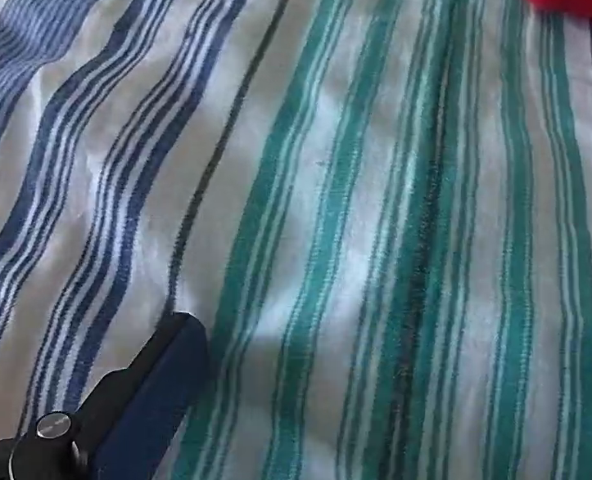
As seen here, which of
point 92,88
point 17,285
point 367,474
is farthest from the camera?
point 92,88

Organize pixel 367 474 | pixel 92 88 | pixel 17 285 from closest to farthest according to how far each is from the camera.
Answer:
1. pixel 367 474
2. pixel 17 285
3. pixel 92 88

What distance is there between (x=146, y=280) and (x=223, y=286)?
2.0 centimetres

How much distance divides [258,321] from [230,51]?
8.8 centimetres

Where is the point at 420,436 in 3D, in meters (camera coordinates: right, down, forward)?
(0.025, 0.044, 0.103)

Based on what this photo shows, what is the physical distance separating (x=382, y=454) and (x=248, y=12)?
14.2 cm

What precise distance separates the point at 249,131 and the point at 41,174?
0.06 metres

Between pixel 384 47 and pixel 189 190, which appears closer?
pixel 189 190

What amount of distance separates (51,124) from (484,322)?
137mm

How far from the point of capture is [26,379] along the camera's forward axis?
0.11 m

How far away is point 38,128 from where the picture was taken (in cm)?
14.3

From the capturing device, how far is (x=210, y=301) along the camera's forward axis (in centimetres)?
11.9

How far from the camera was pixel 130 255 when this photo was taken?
0.12 m

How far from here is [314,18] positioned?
0.16 m

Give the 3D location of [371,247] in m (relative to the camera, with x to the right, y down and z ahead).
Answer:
(0.018, 0.002, 0.123)

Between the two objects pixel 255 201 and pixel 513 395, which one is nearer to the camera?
pixel 513 395

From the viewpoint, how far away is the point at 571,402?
4.07 inches

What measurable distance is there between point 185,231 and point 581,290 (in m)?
0.10

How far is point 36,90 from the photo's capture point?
0.15 metres

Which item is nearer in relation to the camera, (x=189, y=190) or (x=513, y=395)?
(x=513, y=395)

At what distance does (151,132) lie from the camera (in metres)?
0.14

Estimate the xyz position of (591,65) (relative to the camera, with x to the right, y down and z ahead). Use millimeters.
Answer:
(105, -62, 151)

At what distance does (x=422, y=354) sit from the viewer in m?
0.11
